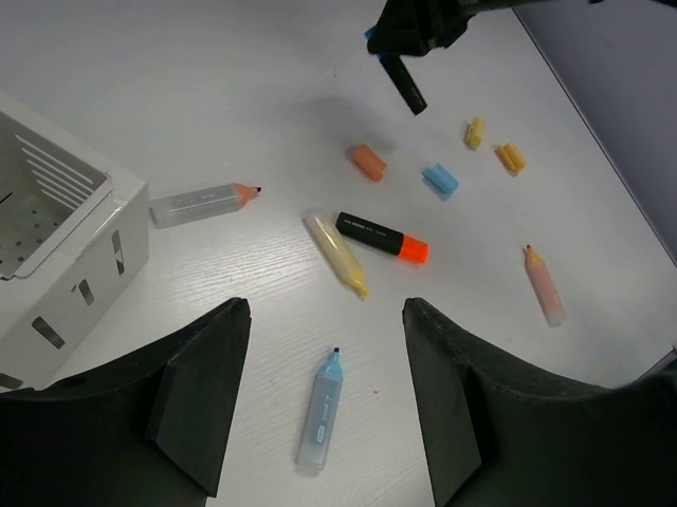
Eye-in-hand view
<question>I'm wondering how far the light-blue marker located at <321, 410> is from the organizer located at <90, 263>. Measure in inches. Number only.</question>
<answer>8.4</answer>
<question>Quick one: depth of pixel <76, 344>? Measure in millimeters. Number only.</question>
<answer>301</answer>
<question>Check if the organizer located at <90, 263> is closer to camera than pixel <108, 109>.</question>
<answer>yes</answer>
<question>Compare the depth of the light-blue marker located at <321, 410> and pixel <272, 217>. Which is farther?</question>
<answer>pixel <272, 217></answer>
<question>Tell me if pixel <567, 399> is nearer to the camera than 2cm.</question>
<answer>no</answer>
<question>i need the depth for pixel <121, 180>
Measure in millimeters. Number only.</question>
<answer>240</answer>
